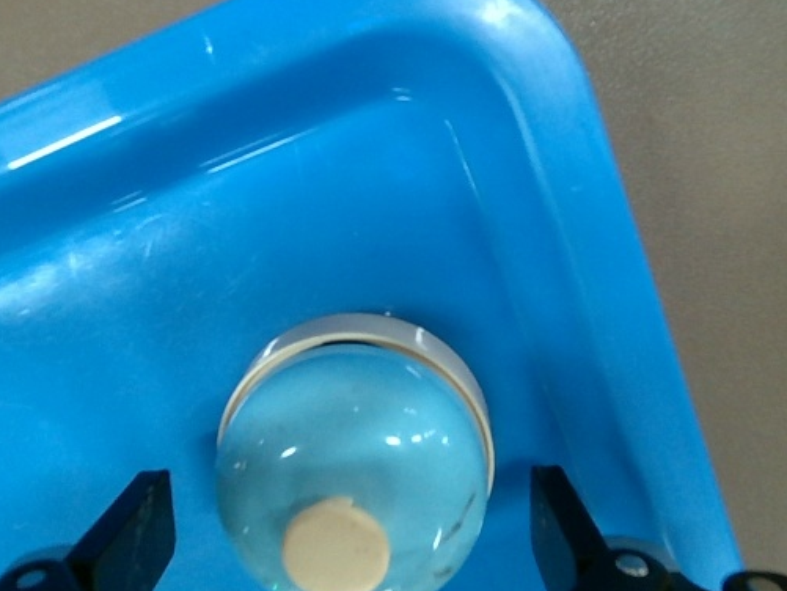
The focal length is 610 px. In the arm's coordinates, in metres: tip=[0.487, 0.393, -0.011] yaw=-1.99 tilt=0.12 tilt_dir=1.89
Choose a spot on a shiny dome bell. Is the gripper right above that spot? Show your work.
Shiny dome bell: pixel (352, 484)
Going straight down, the gripper lands at: (351, 478)
Error right in the image: about 0.007 m
Error up in the image: about 0.027 m
Image right, in the arm's axes = (cos(yaw), sin(yaw)) = (cos(-1.99), sin(-1.99)) = (-0.407, -0.913)
Image up, in the arm's axes = (-sin(yaw), cos(yaw)) = (0.913, -0.407)
Move = error right * image right + error up * image up = 0.007 * (-0.407, -0.913) + 0.027 * (0.913, -0.407) = (0.022, -0.017) m
Target = tip + move = (0.487, 0.393) + (0.022, -0.017) = (0.509, 0.376) m
Distance to move = sqrt(0.022^2 + (-0.017)^2) = 0.028 m
Lined up (within 0.02 m)? 0.028 >= 0.02, so no
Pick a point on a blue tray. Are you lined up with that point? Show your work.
Blue tray: pixel (357, 176)
Going straight down, the gripper lands at: (351, 478)
Error right in the image: about 0.004 m
Error up in the image: about 0.082 m
Image right, in the arm's axes = (cos(yaw), sin(yaw)) = (cos(-1.99), sin(-1.99)) = (-0.407, -0.913)
Image up, in the arm's axes = (-sin(yaw), cos(yaw)) = (0.913, -0.407)
Move = error right * image right + error up * image up = 0.004 * (-0.407, -0.913) + 0.082 * (0.913, -0.407) = (0.073, -0.037) m
Target = tip + move = (0.487, 0.393) + (0.073, -0.037) = (0.560, 0.356) m
Distance to move = sqrt(0.073^2 + (-0.037)^2) = 0.082 m
Lined up (within 0.02 m)? 0.082 >= 0.02, so no
